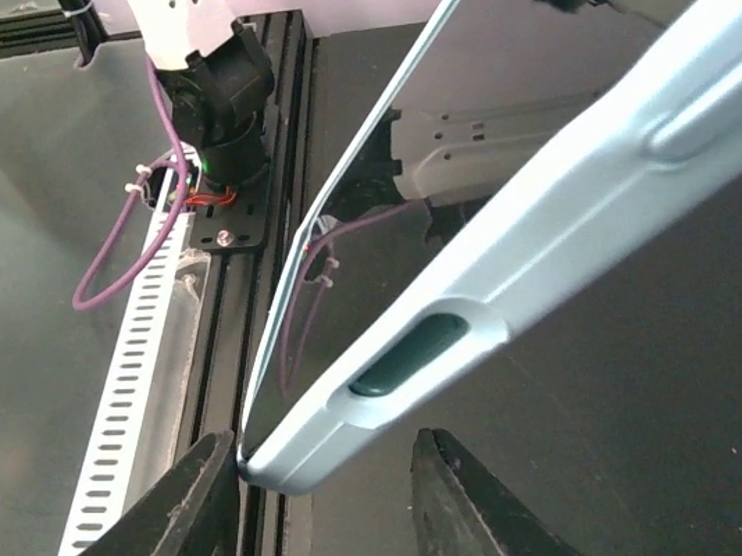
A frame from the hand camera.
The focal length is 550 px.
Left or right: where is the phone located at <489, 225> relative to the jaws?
right
